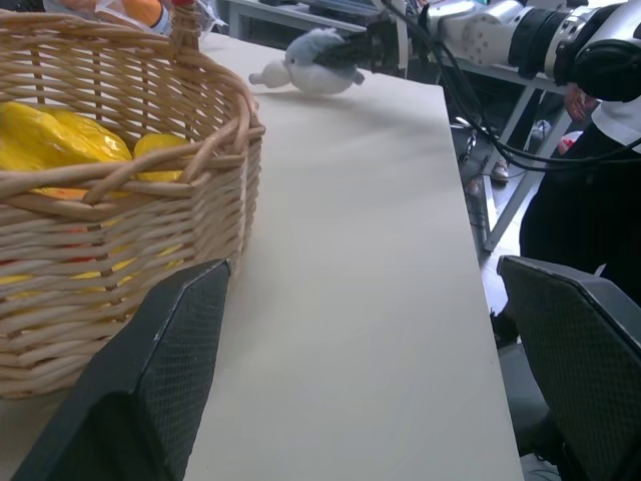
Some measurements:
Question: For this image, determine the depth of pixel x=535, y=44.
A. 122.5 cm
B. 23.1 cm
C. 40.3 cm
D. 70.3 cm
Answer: C. 40.3 cm

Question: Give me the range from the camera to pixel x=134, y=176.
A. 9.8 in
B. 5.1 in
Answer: B. 5.1 in

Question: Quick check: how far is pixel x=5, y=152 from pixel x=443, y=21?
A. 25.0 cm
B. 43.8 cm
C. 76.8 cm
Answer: B. 43.8 cm

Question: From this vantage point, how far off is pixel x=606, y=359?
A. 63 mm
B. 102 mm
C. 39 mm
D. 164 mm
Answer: A. 63 mm

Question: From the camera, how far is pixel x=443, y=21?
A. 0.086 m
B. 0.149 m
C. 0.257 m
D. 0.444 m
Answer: D. 0.444 m

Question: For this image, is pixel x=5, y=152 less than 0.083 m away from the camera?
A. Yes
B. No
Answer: B. No

